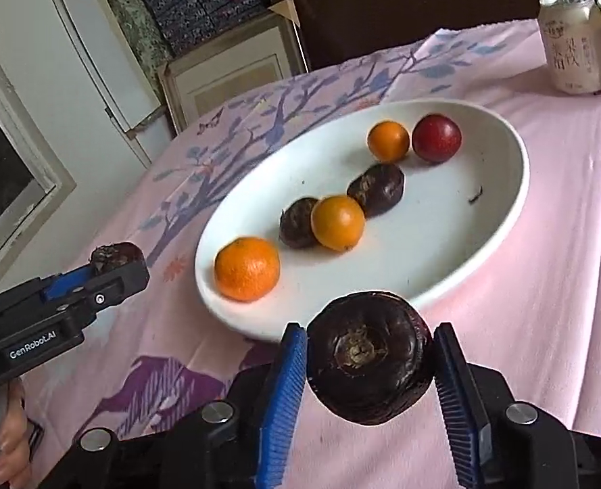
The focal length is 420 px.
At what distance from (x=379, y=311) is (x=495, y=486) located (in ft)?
0.214

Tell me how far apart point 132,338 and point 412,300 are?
27.1cm

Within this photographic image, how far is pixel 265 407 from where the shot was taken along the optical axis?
0.083 meters

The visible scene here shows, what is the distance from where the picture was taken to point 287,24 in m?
1.151

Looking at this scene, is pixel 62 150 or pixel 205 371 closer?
pixel 205 371

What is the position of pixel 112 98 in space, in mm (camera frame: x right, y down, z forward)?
(-737, -538, 1410)

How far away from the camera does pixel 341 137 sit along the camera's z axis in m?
0.390

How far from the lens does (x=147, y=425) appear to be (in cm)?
27.0

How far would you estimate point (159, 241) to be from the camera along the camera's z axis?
470mm

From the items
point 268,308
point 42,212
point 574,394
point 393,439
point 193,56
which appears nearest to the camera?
point 574,394

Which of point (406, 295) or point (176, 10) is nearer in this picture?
point (406, 295)

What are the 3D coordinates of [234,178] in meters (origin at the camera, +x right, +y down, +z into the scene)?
(-0.079, -0.076, 0.486)

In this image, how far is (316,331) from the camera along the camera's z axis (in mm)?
124

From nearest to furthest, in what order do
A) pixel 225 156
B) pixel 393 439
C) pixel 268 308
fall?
pixel 393 439
pixel 268 308
pixel 225 156

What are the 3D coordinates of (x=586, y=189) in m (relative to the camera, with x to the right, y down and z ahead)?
(0.185, -0.036, 0.224)

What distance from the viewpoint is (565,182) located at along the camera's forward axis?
0.239m

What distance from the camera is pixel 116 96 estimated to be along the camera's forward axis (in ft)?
4.659

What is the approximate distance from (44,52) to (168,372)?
141.9cm

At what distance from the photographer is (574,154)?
252 mm

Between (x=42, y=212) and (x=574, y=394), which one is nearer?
(x=574, y=394)

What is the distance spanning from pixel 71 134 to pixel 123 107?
0.242 meters

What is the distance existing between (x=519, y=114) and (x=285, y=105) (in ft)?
1.185

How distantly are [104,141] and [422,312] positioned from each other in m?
1.490
